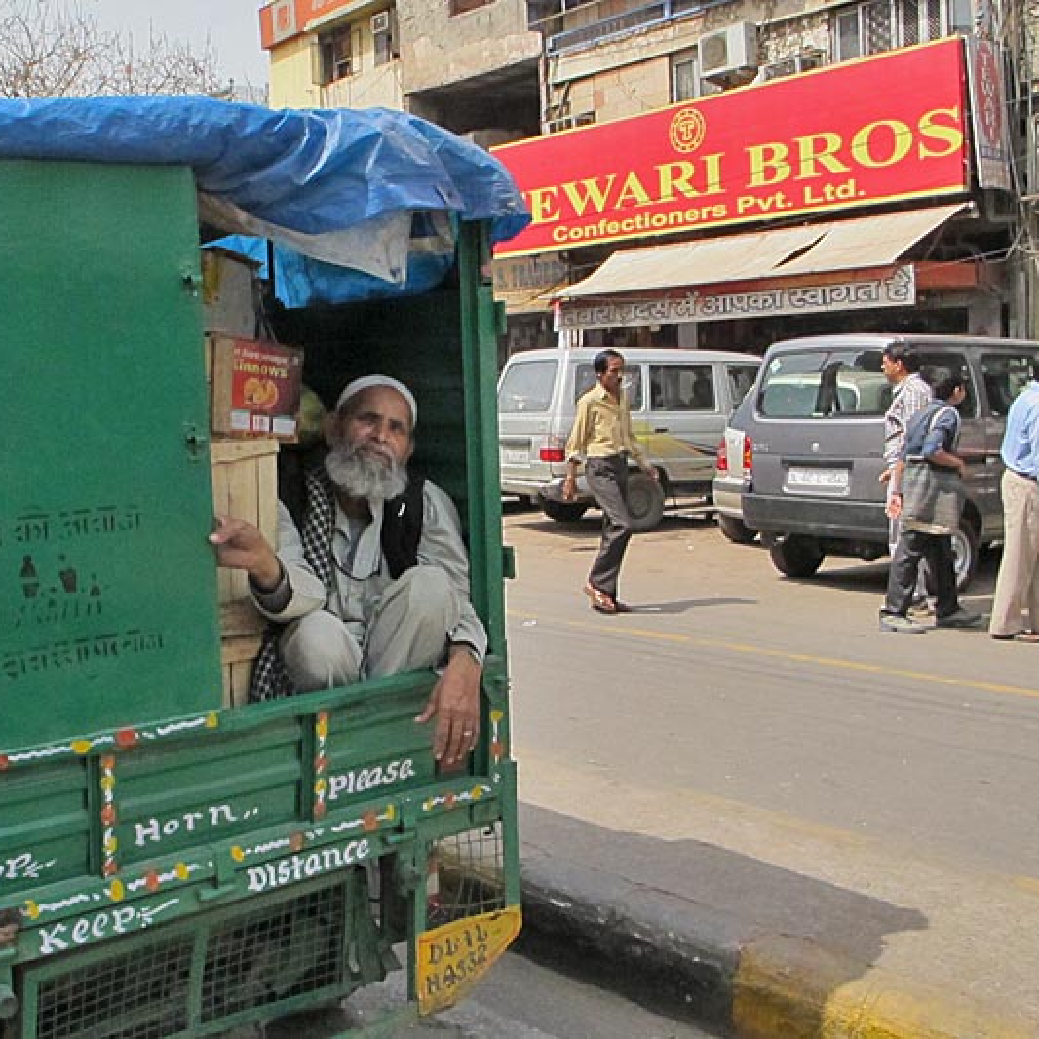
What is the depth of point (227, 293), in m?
3.594
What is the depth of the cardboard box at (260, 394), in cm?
328.9
